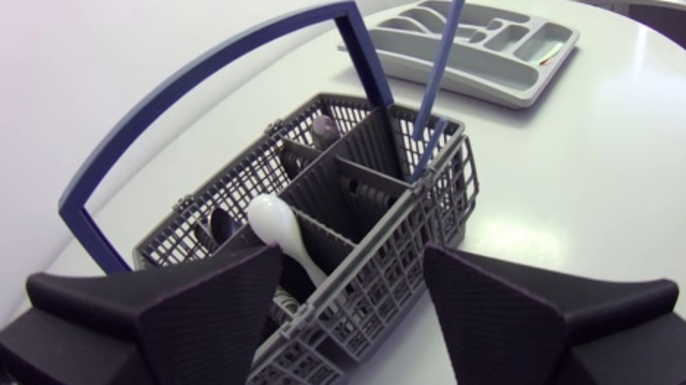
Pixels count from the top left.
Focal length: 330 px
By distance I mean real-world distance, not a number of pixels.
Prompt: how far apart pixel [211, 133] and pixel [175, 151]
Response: 86 millimeters.

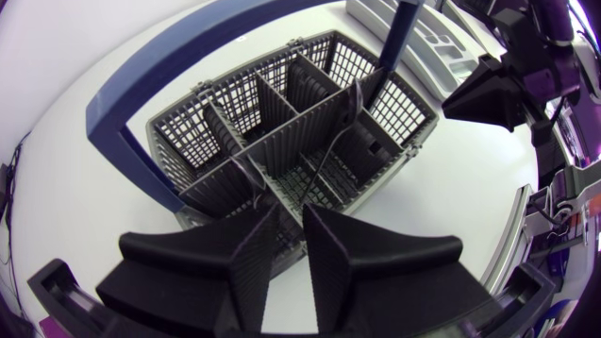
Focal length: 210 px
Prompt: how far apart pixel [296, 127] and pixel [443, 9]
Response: 1424 millimeters.

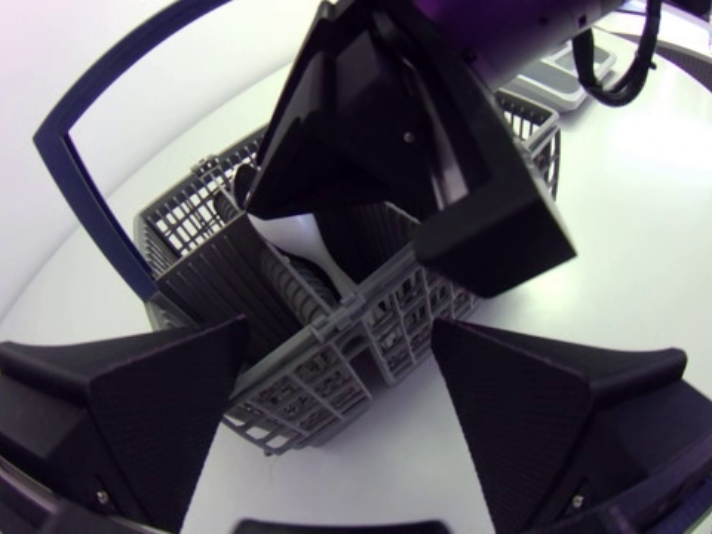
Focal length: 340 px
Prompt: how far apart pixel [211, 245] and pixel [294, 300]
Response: 51 millimeters.

